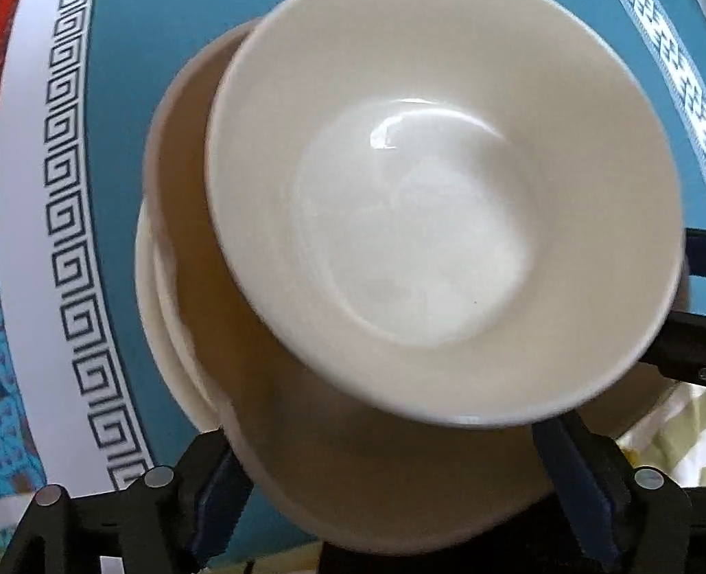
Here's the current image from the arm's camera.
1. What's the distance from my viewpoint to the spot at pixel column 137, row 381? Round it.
0.15 metres
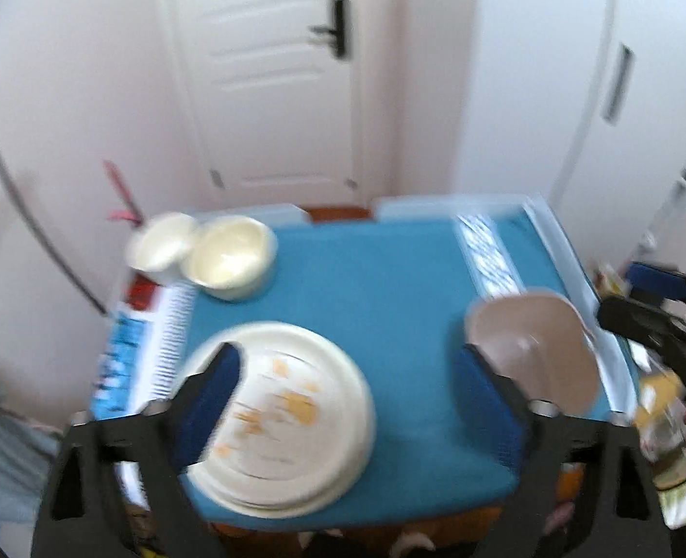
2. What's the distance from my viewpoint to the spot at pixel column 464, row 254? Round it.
0.38 metres
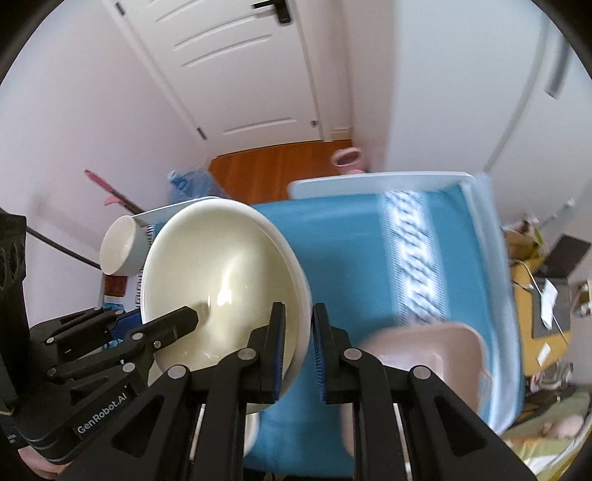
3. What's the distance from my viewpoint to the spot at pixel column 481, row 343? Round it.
0.14 metres
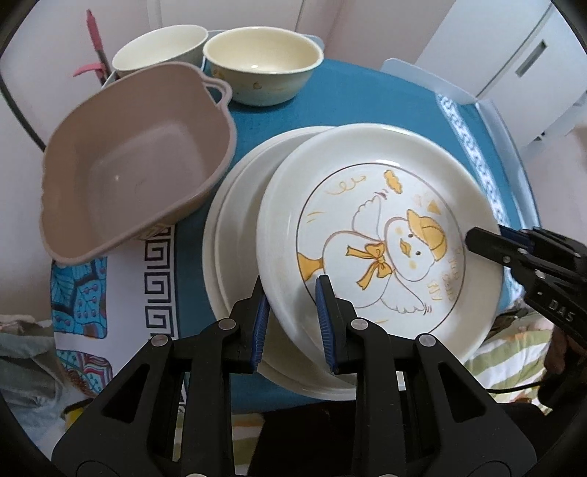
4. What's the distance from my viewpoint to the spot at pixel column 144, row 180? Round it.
0.19 metres
